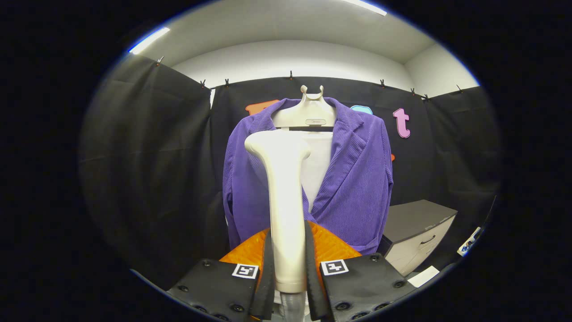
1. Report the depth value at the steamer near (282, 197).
123 millimeters
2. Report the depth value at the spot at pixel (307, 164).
338 millimeters
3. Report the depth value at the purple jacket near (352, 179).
315 millimeters
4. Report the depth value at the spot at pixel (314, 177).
334 millimeters
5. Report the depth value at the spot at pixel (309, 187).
333 millimeters
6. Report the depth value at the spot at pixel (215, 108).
1036 millimeters
